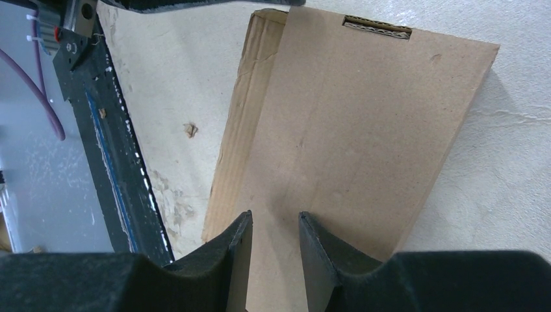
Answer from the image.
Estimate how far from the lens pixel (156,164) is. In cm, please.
30.1 centimetres
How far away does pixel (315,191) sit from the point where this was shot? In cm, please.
14.1 centimetres
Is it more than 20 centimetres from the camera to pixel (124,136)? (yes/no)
Yes
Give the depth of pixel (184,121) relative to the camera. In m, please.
0.268 metres
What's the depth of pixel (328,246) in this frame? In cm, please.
9.1 centimetres
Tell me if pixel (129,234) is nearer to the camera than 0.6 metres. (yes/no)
Yes
